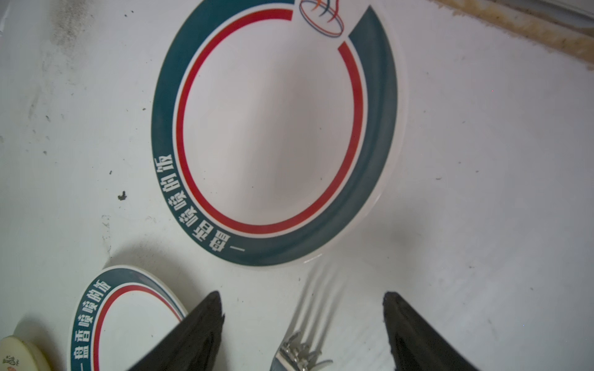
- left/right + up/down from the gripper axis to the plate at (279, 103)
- 1.2 cm to the left, then 6.9 cm up
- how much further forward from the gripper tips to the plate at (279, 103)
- about 8.7 cm
